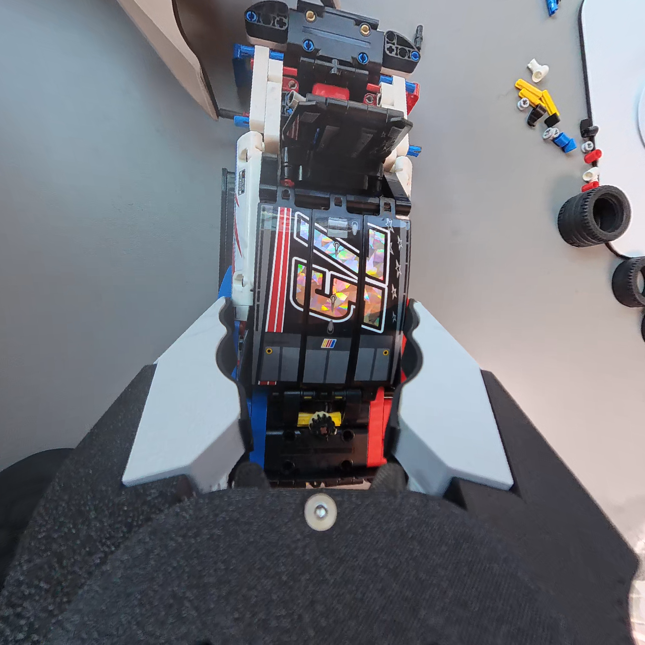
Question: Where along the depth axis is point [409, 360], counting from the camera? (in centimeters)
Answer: about 10.4 centimeters

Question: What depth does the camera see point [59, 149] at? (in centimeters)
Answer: about 16.4 centimeters

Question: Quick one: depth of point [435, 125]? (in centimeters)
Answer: about 20.5 centimeters

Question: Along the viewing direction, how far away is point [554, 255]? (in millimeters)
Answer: about 225 millimeters

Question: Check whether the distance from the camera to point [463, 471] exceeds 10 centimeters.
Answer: no

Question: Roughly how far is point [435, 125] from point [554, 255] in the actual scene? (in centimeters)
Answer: about 14.3 centimeters

